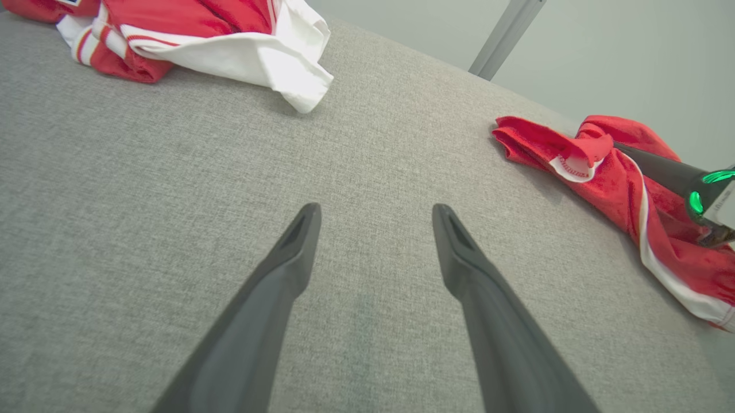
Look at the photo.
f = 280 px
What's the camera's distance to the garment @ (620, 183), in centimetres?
23.7 centimetres
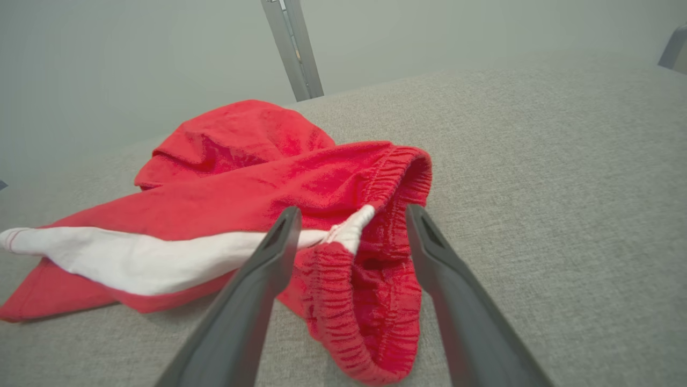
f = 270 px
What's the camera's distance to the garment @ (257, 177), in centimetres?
15.6 centimetres
